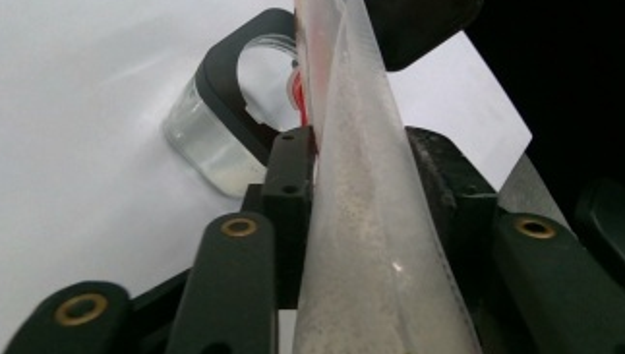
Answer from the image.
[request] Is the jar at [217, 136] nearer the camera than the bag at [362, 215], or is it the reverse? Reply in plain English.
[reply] The bag is closer.
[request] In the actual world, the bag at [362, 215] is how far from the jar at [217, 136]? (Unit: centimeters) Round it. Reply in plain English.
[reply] About 15 centimetres, straight-line.
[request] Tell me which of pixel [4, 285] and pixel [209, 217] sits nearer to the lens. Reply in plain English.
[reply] Pixel [4, 285] is closer.
